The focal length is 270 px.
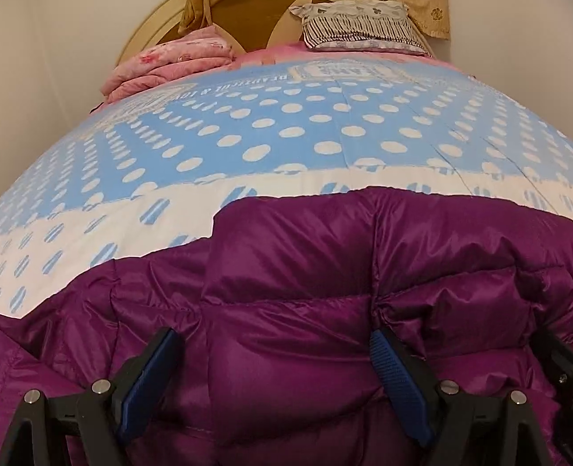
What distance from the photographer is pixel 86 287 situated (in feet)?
0.399

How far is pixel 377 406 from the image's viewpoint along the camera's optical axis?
0.074 meters

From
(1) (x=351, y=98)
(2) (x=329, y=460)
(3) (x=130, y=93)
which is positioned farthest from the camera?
(3) (x=130, y=93)

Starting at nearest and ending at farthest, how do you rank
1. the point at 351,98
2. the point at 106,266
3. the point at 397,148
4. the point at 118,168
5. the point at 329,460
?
the point at 329,460 → the point at 106,266 → the point at 397,148 → the point at 118,168 → the point at 351,98

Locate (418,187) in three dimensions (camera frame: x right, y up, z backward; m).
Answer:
(0.104, 0.037, -0.194)

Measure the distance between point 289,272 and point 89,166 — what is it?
1.324ft

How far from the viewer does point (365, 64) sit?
636 mm

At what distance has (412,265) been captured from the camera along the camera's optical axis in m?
0.087

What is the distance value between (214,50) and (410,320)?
113.3 cm

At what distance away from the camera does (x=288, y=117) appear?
1.063ft

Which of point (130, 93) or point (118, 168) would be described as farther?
point (130, 93)

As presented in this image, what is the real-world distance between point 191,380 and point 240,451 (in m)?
0.035

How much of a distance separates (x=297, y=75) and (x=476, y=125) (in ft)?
1.317

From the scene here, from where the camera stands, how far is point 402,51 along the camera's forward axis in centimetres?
89.4

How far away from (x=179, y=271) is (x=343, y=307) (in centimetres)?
7.8

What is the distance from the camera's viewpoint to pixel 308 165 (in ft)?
0.744

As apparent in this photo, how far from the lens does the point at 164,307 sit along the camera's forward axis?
115 millimetres

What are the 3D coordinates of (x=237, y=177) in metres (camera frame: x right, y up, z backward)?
(-0.040, 0.047, -0.223)

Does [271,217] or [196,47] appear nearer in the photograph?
[271,217]

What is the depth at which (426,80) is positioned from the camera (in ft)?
1.617

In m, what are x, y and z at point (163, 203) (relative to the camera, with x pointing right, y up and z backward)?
(-0.102, 0.026, -0.210)

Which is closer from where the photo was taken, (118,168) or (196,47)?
(118,168)

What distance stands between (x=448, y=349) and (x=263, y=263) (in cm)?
7.9
